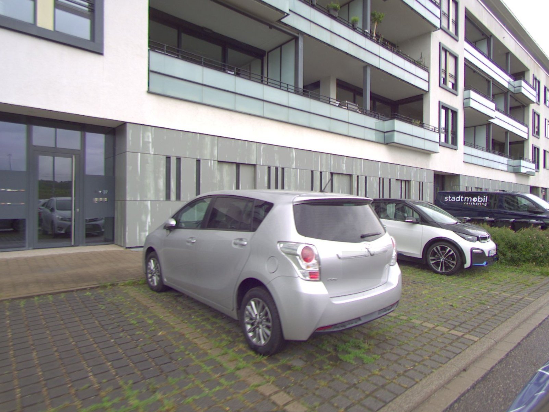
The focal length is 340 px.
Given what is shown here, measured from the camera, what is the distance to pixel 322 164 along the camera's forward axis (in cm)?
1402

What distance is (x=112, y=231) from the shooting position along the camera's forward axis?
9.96 meters

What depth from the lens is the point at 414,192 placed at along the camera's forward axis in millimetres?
18972

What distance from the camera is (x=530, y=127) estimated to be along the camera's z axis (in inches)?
1348

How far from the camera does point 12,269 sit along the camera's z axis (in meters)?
6.69

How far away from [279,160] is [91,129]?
6076 mm

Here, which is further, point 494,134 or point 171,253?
point 494,134

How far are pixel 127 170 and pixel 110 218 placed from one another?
1.68 m

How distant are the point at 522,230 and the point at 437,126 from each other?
45.3 feet

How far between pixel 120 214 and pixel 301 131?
7.17m

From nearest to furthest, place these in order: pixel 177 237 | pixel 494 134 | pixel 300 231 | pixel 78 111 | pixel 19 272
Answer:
pixel 300 231
pixel 177 237
pixel 19 272
pixel 78 111
pixel 494 134

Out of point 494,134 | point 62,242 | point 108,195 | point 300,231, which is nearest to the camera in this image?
point 300,231

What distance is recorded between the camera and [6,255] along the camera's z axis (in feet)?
26.3

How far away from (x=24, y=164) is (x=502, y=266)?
11767 mm

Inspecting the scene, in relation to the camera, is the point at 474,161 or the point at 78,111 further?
the point at 474,161

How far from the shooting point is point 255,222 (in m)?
3.62

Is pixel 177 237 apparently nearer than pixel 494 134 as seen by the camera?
Yes

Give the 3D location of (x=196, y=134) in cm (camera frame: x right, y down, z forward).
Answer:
(-236, -210, 1034)

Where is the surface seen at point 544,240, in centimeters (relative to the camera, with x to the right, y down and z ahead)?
(626, 76, 789)

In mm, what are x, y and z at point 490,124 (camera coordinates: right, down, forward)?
(17528, -6375, 27536)

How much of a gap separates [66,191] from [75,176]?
0.43m

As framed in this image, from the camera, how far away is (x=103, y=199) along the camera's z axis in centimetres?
961

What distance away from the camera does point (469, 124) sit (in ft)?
94.3
